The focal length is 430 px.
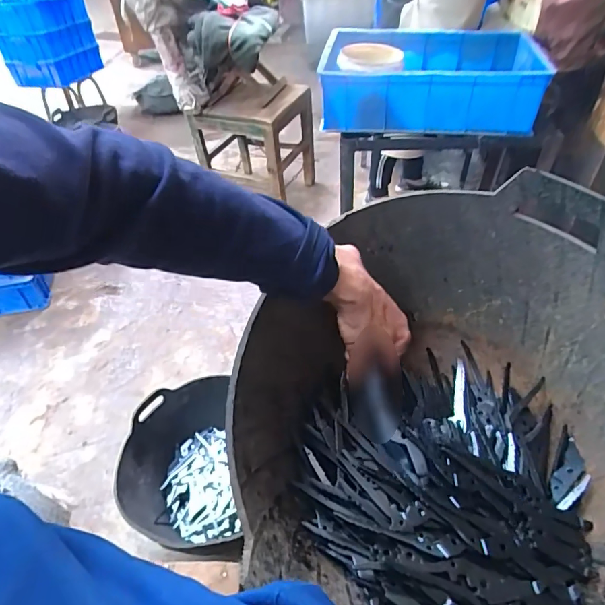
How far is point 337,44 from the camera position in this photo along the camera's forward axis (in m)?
1.168

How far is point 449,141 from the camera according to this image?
108.4cm

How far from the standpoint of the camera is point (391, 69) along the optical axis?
3.457ft

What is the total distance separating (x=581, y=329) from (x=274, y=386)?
33.1cm

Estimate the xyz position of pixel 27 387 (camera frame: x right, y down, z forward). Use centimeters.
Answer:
(-93.7, 29.0, 147.3)

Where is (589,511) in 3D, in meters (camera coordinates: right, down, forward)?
(0.280, 0.204, 0.422)

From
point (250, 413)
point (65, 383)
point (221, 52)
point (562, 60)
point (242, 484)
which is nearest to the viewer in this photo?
point (242, 484)

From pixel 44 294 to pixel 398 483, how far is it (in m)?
1.771

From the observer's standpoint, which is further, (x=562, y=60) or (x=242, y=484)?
(x=562, y=60)

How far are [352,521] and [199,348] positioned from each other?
1.238 metres

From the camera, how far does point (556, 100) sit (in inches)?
53.59

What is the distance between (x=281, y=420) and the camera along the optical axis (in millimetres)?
440

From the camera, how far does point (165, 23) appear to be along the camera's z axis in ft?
5.457

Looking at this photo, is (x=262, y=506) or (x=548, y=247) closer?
(x=262, y=506)

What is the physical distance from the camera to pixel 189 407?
115.4 centimetres

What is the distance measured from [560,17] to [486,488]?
1279mm

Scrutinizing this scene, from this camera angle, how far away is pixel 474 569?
35.8cm

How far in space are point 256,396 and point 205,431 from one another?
0.848 m

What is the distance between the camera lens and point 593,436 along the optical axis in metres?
0.458

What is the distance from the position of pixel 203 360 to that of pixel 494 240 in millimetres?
1186

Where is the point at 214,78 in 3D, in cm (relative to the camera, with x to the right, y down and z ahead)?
(-38.0, -96.7, 186.7)

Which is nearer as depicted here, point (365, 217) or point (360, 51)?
point (365, 217)

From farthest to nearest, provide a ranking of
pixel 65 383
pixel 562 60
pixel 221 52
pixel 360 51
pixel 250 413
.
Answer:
pixel 221 52, pixel 65 383, pixel 562 60, pixel 360 51, pixel 250 413
